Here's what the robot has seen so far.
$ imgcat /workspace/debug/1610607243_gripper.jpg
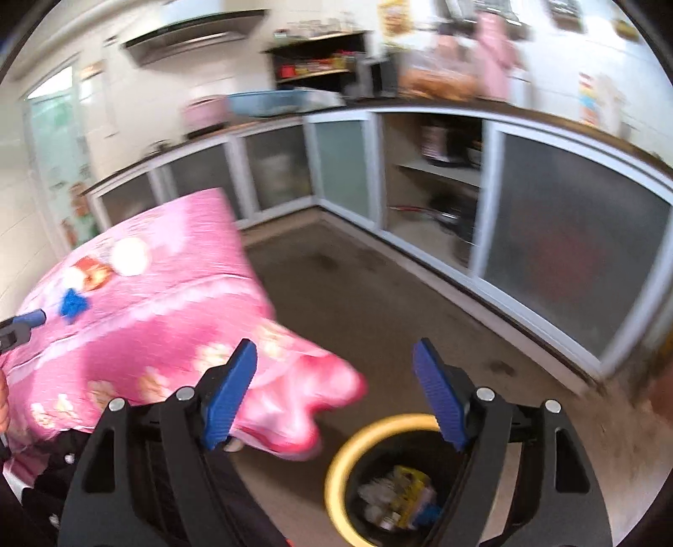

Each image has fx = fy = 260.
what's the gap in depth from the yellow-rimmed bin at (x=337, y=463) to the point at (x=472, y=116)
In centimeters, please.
21.6 centimeters

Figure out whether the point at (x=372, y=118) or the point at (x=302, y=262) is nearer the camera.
The point at (x=372, y=118)

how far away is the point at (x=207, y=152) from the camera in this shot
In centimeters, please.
118.3 centimeters

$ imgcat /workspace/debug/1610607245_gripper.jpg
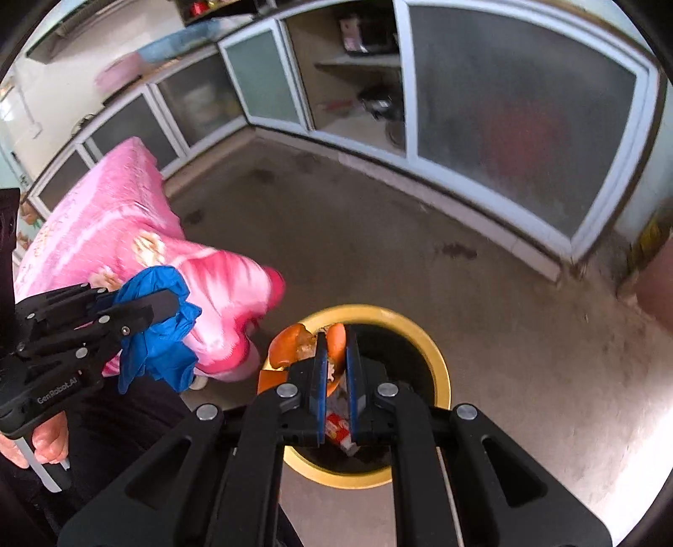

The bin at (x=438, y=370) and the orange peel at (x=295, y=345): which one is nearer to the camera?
The orange peel

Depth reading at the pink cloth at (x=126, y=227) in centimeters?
23.5 centimeters

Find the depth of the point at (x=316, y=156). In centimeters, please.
117.2 centimeters

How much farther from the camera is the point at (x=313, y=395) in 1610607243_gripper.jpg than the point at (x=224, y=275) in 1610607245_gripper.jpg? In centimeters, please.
7.2 centimeters

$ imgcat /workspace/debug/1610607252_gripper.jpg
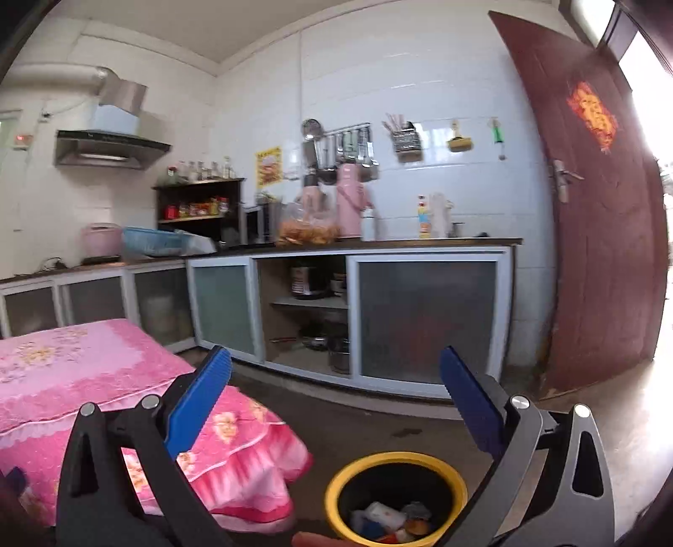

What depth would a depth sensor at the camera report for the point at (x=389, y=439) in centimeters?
84.4 centimeters

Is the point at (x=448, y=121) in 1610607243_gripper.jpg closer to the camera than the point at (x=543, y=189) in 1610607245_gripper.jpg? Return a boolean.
False

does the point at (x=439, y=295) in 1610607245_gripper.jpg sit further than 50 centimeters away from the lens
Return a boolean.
True

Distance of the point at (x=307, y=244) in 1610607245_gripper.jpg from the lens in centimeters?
86.3 centimeters

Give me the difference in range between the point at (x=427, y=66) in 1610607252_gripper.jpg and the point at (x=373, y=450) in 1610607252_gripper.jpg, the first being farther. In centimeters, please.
42.9 centimeters

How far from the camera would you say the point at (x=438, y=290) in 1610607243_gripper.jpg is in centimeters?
102.9 centimeters

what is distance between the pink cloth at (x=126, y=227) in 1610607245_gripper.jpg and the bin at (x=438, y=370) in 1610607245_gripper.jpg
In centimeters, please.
45.0 centimeters

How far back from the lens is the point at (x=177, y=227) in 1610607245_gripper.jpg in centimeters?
43.0 centimeters

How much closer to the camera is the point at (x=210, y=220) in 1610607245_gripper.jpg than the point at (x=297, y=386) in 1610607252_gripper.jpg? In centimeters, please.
16.7 centimeters

